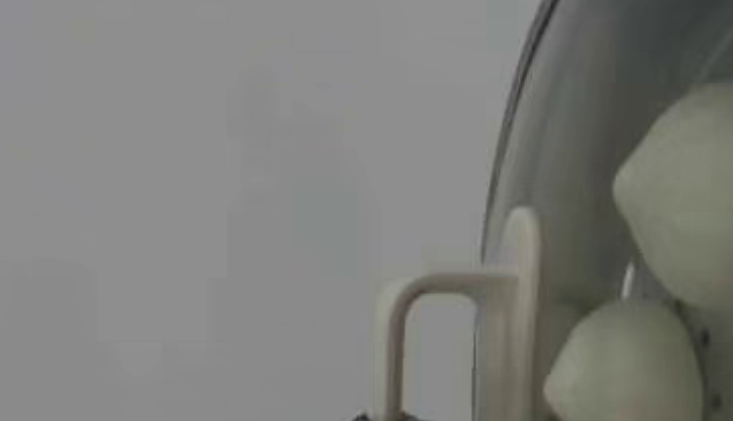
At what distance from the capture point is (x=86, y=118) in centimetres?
48.2

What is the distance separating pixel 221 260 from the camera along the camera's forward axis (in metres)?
0.496

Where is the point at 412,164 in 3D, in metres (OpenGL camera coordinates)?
(0.034, 0.033, -0.505)

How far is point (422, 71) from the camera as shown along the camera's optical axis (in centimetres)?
49.9

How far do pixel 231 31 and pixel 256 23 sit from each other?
0.73 inches

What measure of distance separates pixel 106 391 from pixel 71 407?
0.027m

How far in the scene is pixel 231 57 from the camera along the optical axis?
49.1 centimetres

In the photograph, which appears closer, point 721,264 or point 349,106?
point 721,264

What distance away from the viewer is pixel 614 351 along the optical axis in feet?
0.855

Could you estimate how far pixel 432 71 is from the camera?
0.500 m

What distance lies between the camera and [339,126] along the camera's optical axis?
50.0 cm

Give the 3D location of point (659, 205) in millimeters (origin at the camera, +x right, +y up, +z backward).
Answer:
(95, 1, -217)

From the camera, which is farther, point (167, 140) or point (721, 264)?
point (167, 140)

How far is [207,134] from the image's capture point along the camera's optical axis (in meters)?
0.494

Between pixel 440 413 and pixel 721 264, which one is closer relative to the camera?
pixel 721 264

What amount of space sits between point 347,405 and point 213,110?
24.0cm

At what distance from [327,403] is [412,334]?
83 mm
